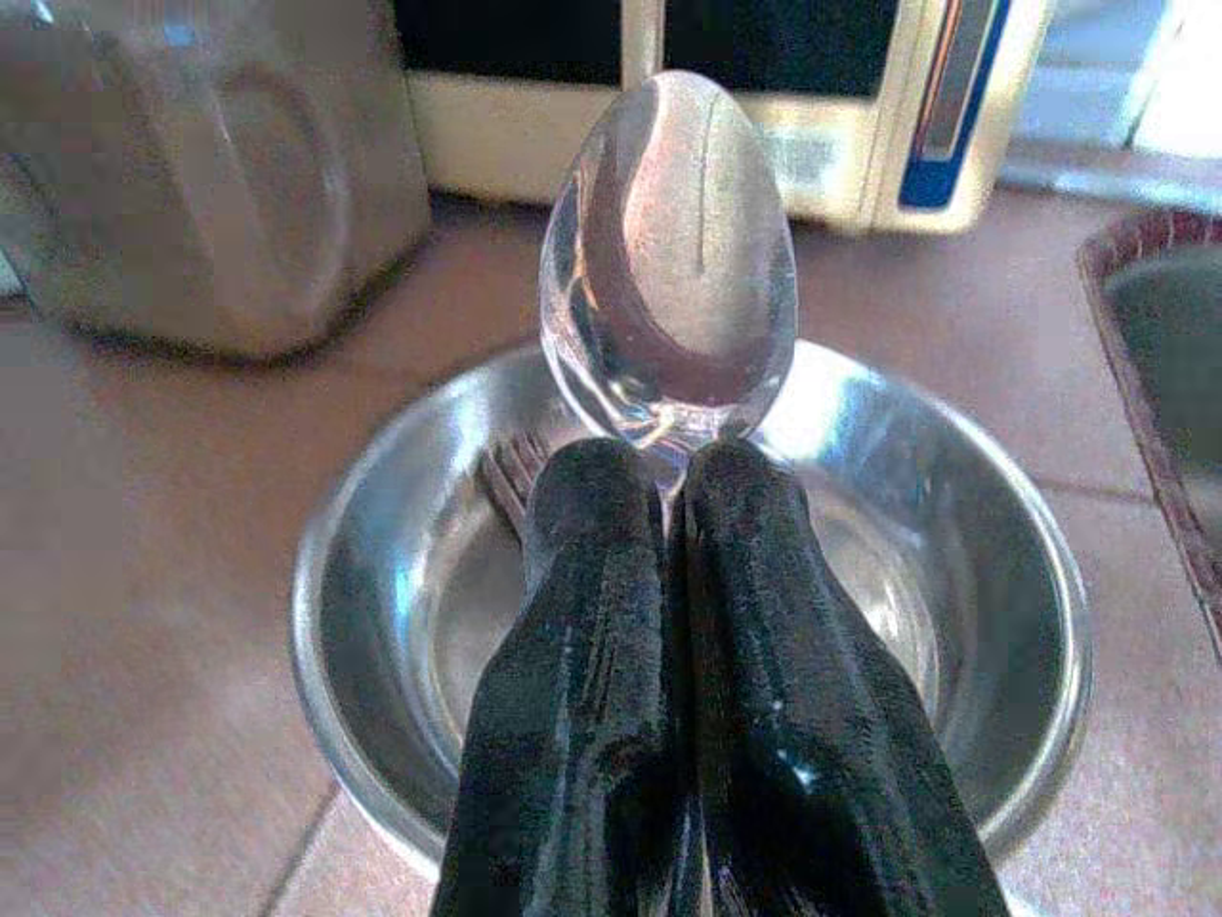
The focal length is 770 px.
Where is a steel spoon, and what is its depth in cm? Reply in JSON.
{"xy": [671, 251], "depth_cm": 12.5}
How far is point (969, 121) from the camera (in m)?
0.259
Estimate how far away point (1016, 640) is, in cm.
16.4
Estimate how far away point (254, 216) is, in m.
0.224
